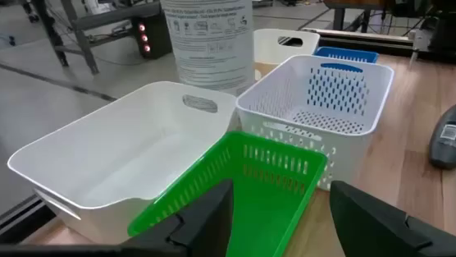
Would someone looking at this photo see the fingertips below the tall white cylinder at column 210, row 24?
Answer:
yes
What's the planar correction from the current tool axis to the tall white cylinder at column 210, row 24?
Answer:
left: 6.6 cm and up: 8.7 cm
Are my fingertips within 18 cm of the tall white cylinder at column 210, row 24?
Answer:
no
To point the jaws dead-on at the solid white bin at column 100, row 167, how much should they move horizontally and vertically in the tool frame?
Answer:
left: 20.3 cm and down: 7.2 cm
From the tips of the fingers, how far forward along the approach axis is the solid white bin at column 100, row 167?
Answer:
19.3 cm
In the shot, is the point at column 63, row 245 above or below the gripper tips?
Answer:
below
